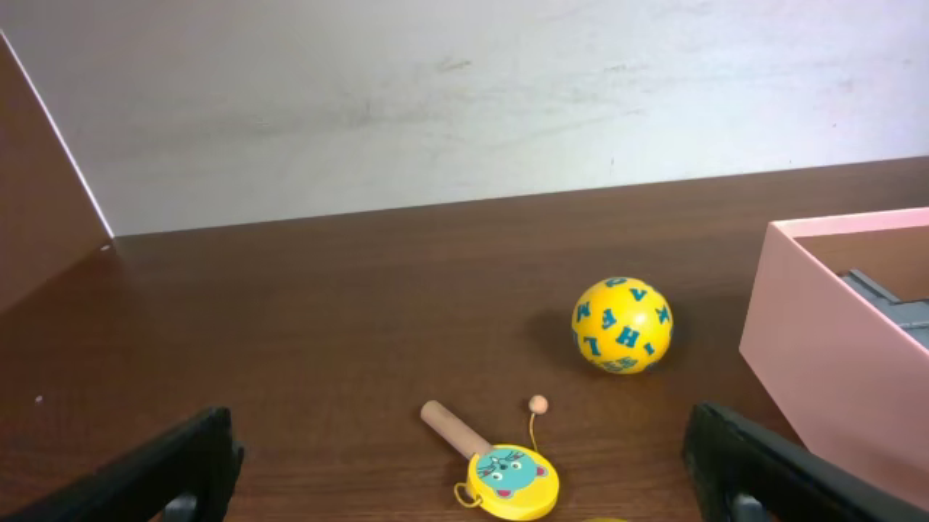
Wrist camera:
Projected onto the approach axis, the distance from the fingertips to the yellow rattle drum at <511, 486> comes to 10.2 cm.
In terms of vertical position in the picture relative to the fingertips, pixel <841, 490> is further down.
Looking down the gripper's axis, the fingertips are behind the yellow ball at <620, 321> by 19.4 cm.
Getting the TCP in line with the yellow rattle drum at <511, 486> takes 2.4 cm to the right and 14.7 cm down.
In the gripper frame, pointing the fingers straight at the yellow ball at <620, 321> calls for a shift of 10.2 cm to the right and 10.1 cm down.
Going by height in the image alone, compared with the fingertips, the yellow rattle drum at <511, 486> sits lower.
